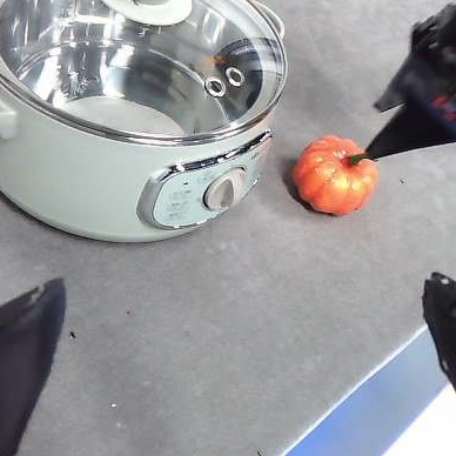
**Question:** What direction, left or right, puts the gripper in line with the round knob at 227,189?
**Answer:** left

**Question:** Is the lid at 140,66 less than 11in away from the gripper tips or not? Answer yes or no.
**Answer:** No

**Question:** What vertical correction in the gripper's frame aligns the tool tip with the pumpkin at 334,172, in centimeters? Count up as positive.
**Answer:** -9.4

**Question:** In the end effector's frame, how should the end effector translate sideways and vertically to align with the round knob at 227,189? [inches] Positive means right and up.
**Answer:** [-0.6, -2.8]

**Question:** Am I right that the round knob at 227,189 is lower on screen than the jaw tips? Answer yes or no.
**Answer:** No

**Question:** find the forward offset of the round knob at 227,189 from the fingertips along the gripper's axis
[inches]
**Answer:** 10.1

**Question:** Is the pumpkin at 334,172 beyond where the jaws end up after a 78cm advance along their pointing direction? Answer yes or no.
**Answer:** No

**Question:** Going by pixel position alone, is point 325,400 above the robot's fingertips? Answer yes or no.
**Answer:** No

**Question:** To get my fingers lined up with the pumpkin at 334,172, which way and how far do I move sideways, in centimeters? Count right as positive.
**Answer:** 8.3

